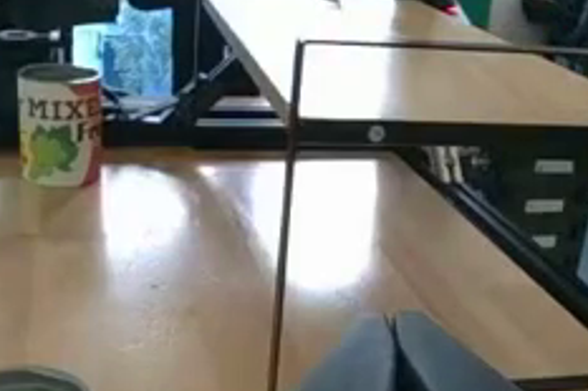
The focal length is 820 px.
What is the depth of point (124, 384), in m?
0.410
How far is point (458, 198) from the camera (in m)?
0.687
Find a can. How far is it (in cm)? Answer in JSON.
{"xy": [61, 124], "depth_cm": 62.7}
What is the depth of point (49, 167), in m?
0.638
